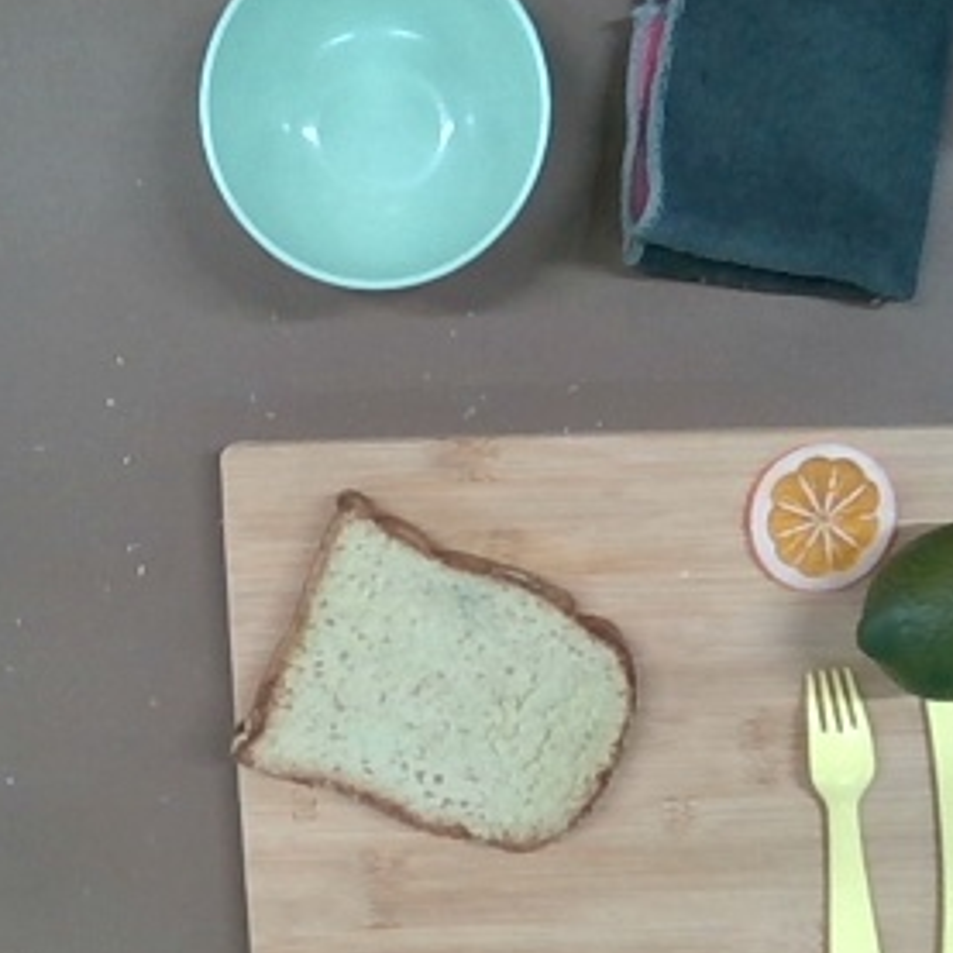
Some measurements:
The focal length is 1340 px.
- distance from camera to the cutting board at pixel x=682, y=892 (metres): 0.560
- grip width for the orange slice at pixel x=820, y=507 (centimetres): 5.7
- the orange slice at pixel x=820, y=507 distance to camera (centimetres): 51.8
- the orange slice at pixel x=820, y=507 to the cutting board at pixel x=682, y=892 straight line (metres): 0.171
